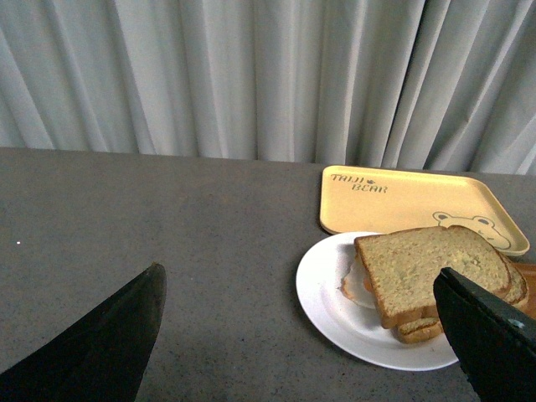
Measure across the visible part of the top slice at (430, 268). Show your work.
Actual size ≈ 14.0 cm
Endpoints: (371, 283), (497, 252)
Size in pixels = √((497 - 371)² + (283 - 252)²) = 130 px
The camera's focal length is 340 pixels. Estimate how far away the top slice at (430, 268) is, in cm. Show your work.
Distance = focal length · actual size / size in pixels = 340 · 14.0 / 130 = 36.6 cm
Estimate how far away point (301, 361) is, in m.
0.332
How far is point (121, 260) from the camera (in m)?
0.458
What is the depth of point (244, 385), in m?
0.309
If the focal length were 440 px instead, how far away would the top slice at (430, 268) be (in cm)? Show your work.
Distance = focal length · actual size / size in pixels = 440 · 14.0 / 130 = 47.4 cm
